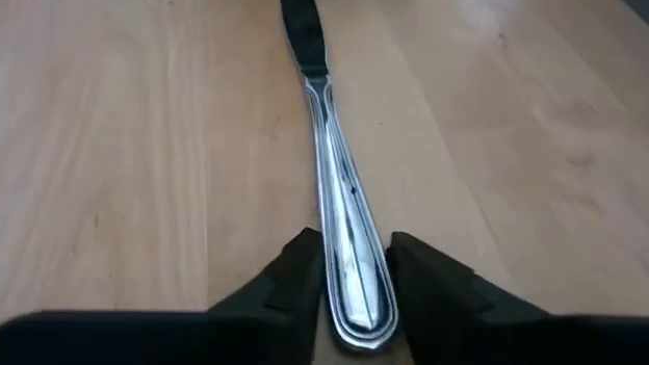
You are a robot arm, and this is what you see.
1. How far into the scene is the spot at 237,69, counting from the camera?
Roughly 13.5 cm.
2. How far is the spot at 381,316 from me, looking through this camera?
Approximately 9.2 cm.
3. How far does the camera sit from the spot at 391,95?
13.3 cm from the camera.
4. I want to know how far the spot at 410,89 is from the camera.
13.5 cm or so.
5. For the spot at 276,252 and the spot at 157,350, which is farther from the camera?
The spot at 276,252 lies farther out.
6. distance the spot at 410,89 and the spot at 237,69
Around 7.0 cm, point to point.
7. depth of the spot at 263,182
It's roughly 11.1 cm from the lens.
